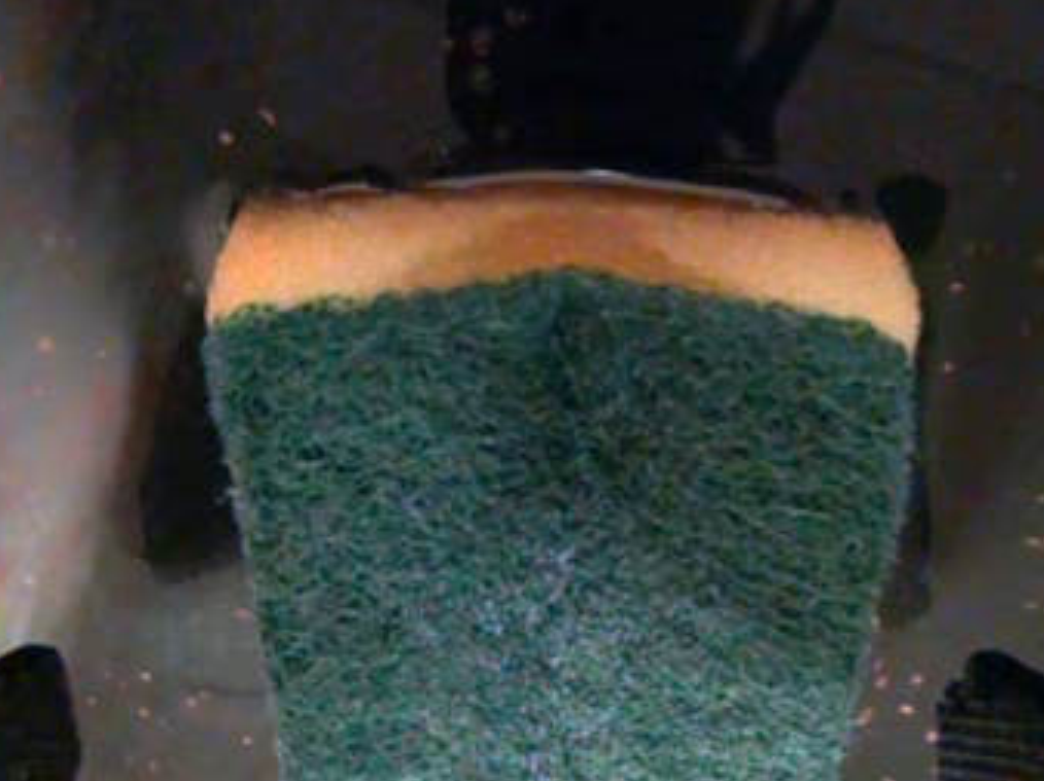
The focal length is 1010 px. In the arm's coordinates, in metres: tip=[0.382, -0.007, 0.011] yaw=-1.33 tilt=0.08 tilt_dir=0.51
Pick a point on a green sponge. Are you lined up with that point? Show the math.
Green sponge: pixel (566, 461)
Where the gripper would land: (512, 703)
Gap right in the image ≈ 0.004 m
Gap up in the image ≈ 0.031 m
Image right, in the arm's axes = (cos(yaw), sin(yaw)) = (cos(-1.33), sin(-1.33)) = (0.238, -0.971)
Image up, in the arm's axes = (-sin(yaw), cos(yaw)) = (0.971, 0.238)
Move = gap right × image right + gap up × image up = 0.004 × (0.238, -0.971) + 0.031 × (0.971, 0.238) = (0.031, 0.003) m
Target = tip + move = (0.382, -0.007) + (0.031, 0.003) = (0.413, -0.004) m
Distance to move = √(0.031² + 0.003²) = 0.031 m
Lined up (within 0.02 m)? 0.031 ≥ 0.02, so no
